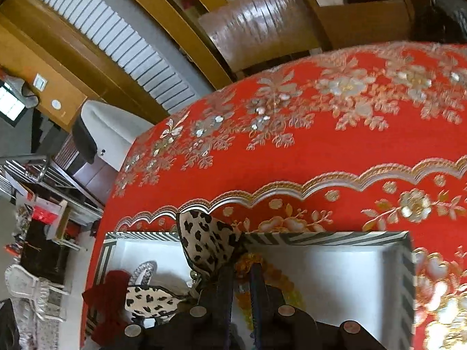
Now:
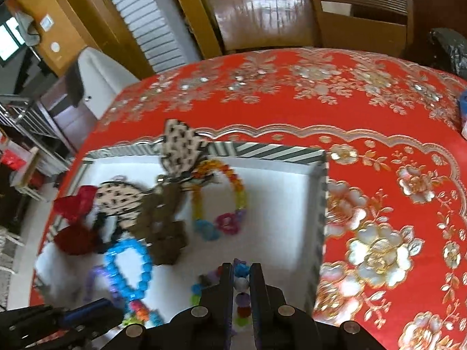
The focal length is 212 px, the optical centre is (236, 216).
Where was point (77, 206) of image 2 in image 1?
[110, 298]
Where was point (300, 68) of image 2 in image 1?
[327, 82]
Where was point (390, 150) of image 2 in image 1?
[460, 183]
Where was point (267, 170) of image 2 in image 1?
[328, 252]
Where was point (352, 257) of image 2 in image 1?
[431, 344]
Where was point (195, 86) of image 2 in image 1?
[211, 129]
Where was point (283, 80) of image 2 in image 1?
[314, 104]
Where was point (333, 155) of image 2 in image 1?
[404, 211]
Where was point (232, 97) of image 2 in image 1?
[259, 141]
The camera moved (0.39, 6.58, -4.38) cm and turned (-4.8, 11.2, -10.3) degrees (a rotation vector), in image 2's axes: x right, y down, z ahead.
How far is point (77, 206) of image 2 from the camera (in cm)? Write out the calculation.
Same point in image 1: (110, 298)
Lens distortion: too large to triangulate
Depth ≈ 23.3 cm
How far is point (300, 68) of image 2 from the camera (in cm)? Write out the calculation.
Same point in image 1: (327, 82)
Lens distortion: too large to triangulate
Depth ≈ 26.9 cm
